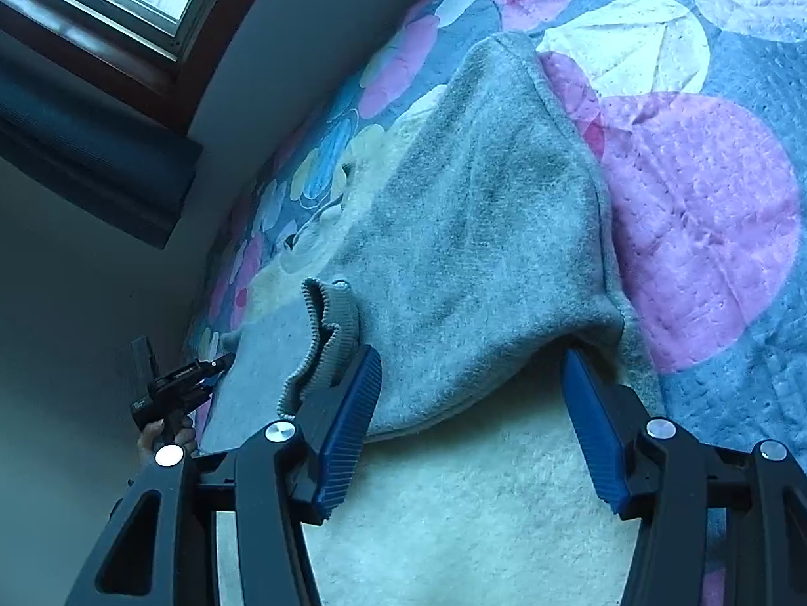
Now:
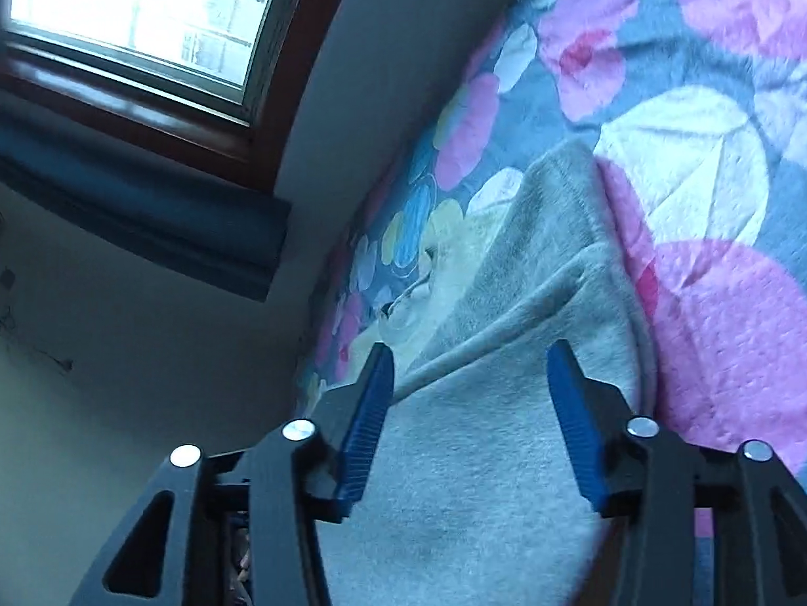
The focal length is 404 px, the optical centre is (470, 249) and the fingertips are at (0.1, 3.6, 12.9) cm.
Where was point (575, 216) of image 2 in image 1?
[517, 72]
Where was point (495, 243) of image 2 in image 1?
[425, 125]
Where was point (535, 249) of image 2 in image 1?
[471, 113]
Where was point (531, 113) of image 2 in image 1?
[470, 39]
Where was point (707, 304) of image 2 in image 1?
[660, 136]
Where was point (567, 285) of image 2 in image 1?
[509, 128]
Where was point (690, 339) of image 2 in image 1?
[646, 164]
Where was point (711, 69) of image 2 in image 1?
out of view
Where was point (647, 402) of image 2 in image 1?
[605, 239]
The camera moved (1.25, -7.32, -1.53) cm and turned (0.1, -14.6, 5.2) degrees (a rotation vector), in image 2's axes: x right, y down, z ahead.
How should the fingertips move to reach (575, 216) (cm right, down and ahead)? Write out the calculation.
In image 1: (517, 72)
Lens distortion: too large to triangulate
Estimated depth ≈ 18.8 cm
Right of the camera = (x - centre x) · depth / focal length = (575 - 470) · 18.8 / 404 = 4.9 cm
Down from the camera = (y - centre y) · depth / focal length = (216 - 249) · 18.8 / 404 = -1.5 cm
Offset = (right, down, depth) - fingertips = (4.9, -1.5, 18.8) - (0.1, 3.6, 12.9) = (4.8, -5.1, 5.9) cm
Between the fingers? no
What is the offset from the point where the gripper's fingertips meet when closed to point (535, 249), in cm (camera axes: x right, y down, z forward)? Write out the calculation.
In image 1: (471, 113)
Lens distortion: small
With the camera's turn undone = (471, 113) rotated by (-0.1, 14.6, -5.2) degrees = (563, 105)
Shift in y = 105 - 249 = -144 px
Pixels from centre = 105 - 249 = -144 px
Depth = (focal length · move down - pixels from centre · move ahead) / shift = (404 · (-7.32) - (-144) · (-1.53)) / (-144) = (-2957.28 - 220.32) / (-144) = -3177.6 / (-144) = 22.1 cm
Right of the camera = (x - centre x) · depth / focal length = (535 - 470) · 22.1 / 404 = 3.6 cm
Down from the camera = (y - centre y) · depth / focal length = (249 - 249) · 22.1 / 404 = 0.0 cm
Offset = (right, down, depth) - fingertips = (3.6, 0.0, 22.1) - (0.1, 3.6, 12.9) = (3.5, -3.6, 9.2) cm
Between the fingers? no
